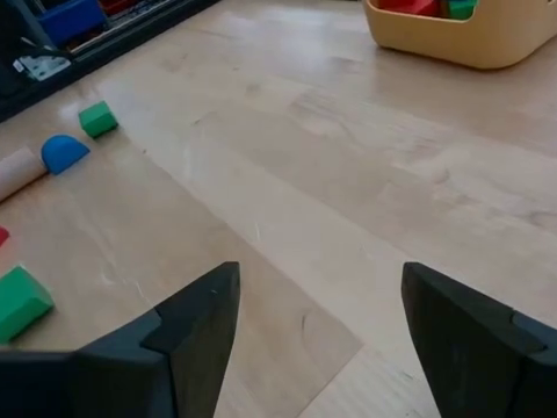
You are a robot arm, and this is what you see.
Input: How much farther forward along the tool axis is the plain wood cylinder at (11, 173) than the fingertips (mm)? Answer in a sentence.
Output: The remaining forward travel before the fingers are even with the plain wood cylinder at (11, 173) is 225 millimeters.
Input: How much farther forward along the tool axis is the green cube at (13, 302) than the fingertips (mm)? Answer in a sentence.
Output: The remaining forward travel before the fingers are even with the green cube at (13, 302) is 80 millimeters.
Input: Is the plain wood cylinder at (11, 173) to the gripper's left or to its right? Answer in a sentence.
Output: The lateral correction needed for the plain wood cylinder at (11, 173) is to the left.
